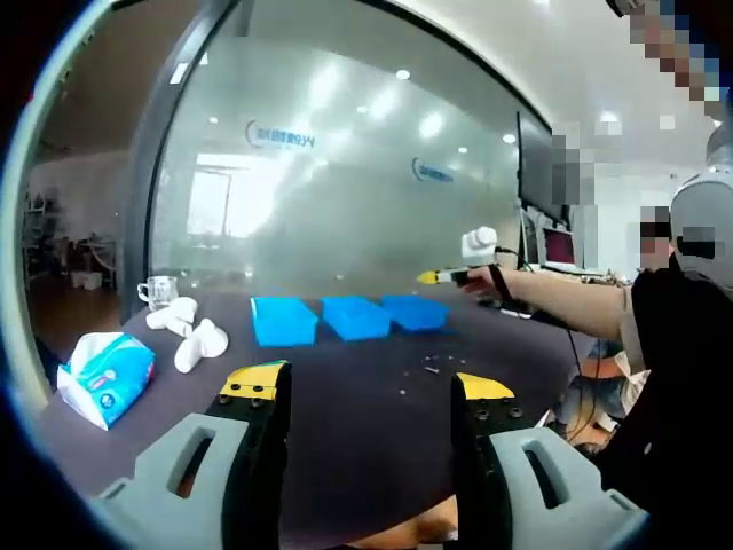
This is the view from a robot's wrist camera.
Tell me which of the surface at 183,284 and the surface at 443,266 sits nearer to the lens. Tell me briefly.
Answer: The surface at 183,284, by the look of it.
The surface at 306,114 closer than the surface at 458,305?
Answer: yes
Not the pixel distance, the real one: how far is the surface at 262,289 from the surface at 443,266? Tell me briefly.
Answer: roughly 75.7 centimeters
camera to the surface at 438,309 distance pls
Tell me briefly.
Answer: It's 57.8 centimeters away.
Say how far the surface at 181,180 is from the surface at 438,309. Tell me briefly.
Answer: approx 82.3 centimeters
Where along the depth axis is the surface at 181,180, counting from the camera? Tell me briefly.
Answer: Somewhere near 52.9 centimeters.
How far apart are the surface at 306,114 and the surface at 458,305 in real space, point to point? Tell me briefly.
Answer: The distance is about 86.7 centimeters.
